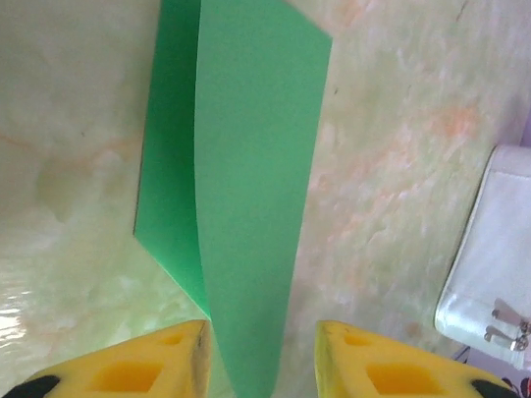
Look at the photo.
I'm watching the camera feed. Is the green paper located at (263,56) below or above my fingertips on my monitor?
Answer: above
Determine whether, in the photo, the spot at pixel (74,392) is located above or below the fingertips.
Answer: below
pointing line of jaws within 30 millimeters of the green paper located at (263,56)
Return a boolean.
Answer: false
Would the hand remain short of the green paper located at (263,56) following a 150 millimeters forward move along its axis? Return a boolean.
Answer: false
